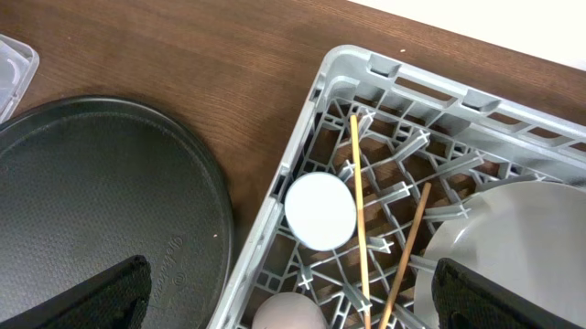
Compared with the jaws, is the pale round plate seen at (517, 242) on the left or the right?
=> right
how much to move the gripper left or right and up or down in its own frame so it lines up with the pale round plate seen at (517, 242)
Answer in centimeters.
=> right 22.3, down 12.0
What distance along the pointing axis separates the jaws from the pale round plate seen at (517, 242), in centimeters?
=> 16.1
